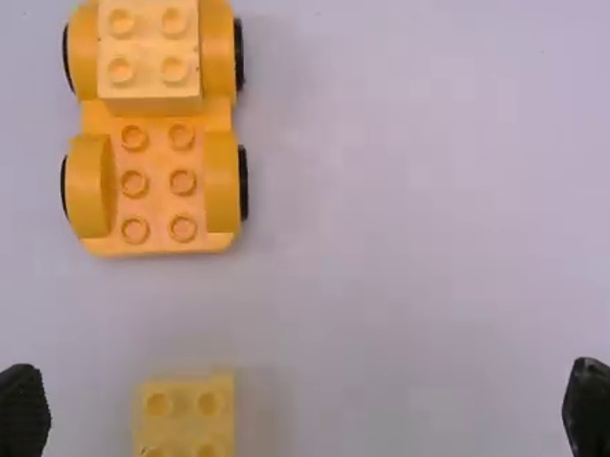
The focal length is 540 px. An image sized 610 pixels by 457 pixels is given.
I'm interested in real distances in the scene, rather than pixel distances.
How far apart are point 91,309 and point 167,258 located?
0.03 meters

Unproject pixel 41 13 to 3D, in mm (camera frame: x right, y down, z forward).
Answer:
(-101, -82, 200)

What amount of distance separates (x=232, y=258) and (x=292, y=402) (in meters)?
0.06

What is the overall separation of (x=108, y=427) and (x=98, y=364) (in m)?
0.02

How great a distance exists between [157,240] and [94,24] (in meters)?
0.07

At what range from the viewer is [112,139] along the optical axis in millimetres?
179

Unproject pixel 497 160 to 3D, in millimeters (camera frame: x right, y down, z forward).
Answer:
(77, -27, 216)

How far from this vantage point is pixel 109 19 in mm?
164

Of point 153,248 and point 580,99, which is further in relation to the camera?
point 580,99

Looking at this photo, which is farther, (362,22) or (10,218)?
(362,22)

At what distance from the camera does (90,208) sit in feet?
0.55

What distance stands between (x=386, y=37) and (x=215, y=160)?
92 millimetres

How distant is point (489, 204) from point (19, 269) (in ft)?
0.58

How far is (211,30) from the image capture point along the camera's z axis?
6.89 inches

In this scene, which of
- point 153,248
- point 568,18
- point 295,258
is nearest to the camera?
point 153,248

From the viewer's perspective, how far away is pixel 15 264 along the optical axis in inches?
7.57

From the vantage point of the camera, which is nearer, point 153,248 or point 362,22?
point 153,248

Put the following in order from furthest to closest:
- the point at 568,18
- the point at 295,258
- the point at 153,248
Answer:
the point at 568,18 > the point at 295,258 > the point at 153,248

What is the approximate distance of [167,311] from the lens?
0.20 meters

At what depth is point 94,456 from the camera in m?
0.19

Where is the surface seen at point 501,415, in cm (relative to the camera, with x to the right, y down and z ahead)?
(7.4, 7.0, 20.8)

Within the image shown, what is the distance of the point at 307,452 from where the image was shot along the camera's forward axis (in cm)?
19.9

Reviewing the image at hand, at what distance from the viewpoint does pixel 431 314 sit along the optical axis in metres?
0.21
